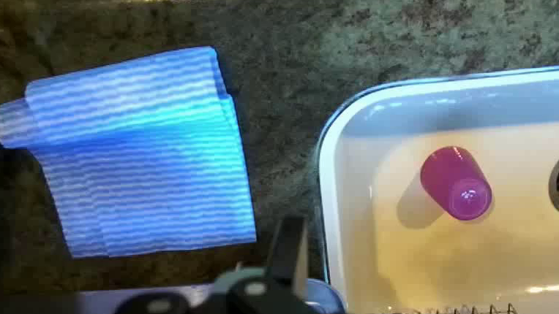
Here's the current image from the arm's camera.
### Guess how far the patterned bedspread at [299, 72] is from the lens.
no patterned bedspread visible

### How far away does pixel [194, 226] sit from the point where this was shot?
46.7 cm

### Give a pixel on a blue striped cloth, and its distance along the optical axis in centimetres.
[145, 158], 44.3 cm

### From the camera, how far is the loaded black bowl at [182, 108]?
no loaded black bowl visible

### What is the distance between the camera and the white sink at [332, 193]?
46.1 cm

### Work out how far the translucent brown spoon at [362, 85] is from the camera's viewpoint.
not visible

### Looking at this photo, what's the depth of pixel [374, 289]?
71.9 cm

